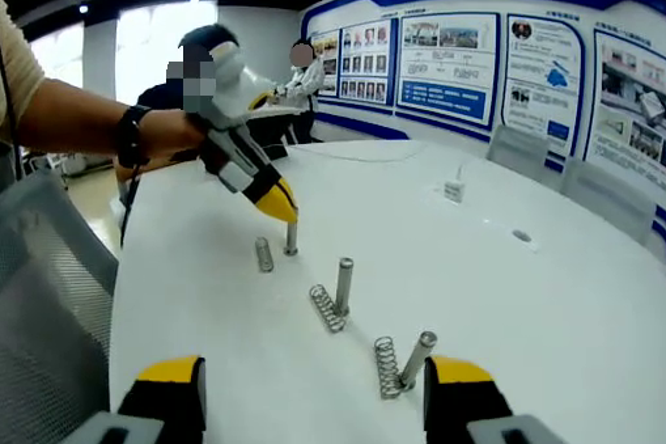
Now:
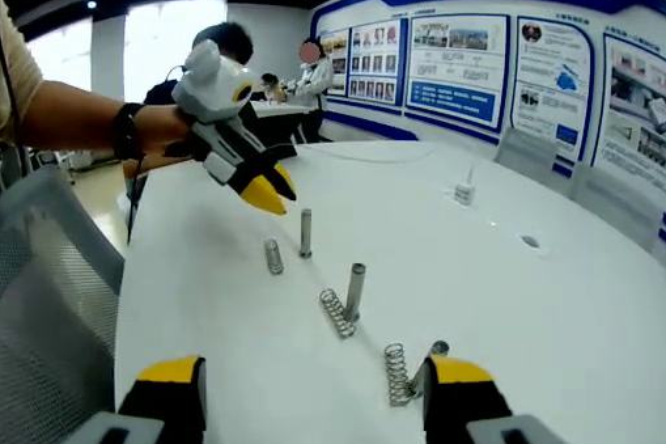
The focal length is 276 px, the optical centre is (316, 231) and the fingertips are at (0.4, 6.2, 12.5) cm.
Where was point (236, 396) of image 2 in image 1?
[230, 391]
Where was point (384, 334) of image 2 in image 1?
[373, 328]
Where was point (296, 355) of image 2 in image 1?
[287, 350]
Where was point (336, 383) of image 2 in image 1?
[328, 376]
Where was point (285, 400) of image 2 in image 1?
[278, 394]
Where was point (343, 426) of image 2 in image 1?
[335, 419]
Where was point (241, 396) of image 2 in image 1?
[235, 391]
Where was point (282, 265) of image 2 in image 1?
[273, 262]
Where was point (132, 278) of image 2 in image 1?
[127, 278]
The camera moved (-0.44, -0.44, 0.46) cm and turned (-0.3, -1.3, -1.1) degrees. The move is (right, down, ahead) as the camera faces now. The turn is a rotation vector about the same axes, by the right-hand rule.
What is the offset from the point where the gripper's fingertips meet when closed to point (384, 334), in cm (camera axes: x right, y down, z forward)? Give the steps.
In image 1: (373, 328)
Lens distortion: small
With the camera's turn undone = (373, 328) rotated by (0.3, 1.3, 1.1) degrees = (378, 328)
Disparity in x = 378 − 384 = -6 px, too small to triangulate
Estimated depth ≈ 22.5 cm
Right of the camera ≈ 5.9 cm
Down from the camera ≈ 9.1 cm
Offset = (right, down, depth) − fingertips = (5.9, 9.1, 22.5) − (0.4, 6.2, 12.5) = (5.5, 2.9, 10.0) cm
If I closed now, would that point be between the fingertips? no
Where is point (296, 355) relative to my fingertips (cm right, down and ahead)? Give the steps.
In image 1: (287, 350)
Lens distortion: small
With the camera's turn undone = (287, 350) rotated by (0.3, 1.3, 1.1) degrees = (291, 348)
Disparity in y = 348 − 355 = -7 px, too small to triangulate
Estimated depth ≈ 20.4 cm
Right of the camera ≈ -1.6 cm
Down from the camera ≈ 9.9 cm
Offset = (right, down, depth) − fingertips = (-1.6, 9.9, 20.4) − (0.4, 6.2, 12.5) = (-2.0, 3.7, 7.9) cm
If I closed now, would that point be between the fingertips? no
